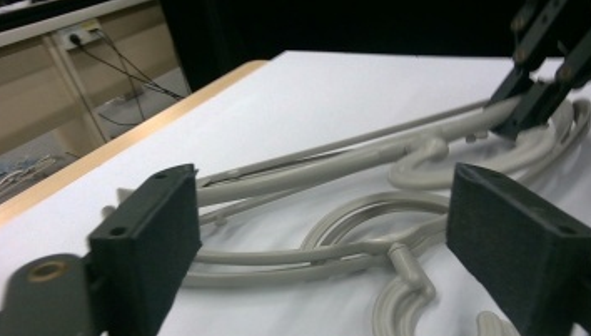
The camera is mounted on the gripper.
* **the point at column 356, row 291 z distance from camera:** 23 centimetres
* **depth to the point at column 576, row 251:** 7 centimetres
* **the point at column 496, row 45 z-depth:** 89 centimetres
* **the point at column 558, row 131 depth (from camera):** 30 centimetres
